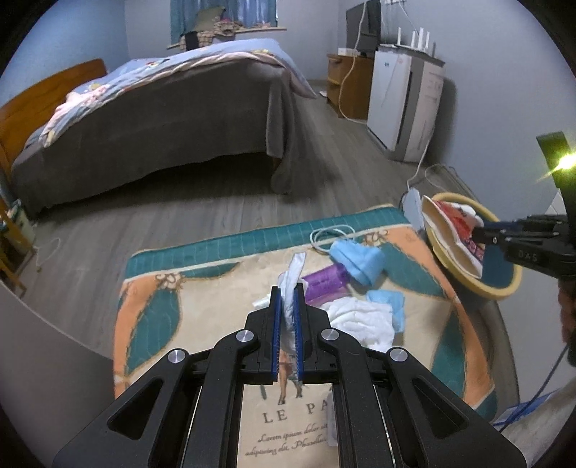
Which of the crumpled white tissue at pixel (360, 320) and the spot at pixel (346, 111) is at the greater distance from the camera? spot at pixel (346, 111)
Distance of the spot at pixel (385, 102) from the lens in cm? 91.2
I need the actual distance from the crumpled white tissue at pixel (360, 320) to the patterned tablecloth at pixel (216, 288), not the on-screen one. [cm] 22.2
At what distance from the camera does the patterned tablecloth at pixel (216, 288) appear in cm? 29.0
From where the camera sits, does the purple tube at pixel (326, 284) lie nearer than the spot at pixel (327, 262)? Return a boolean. True
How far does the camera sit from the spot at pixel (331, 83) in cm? 144.3
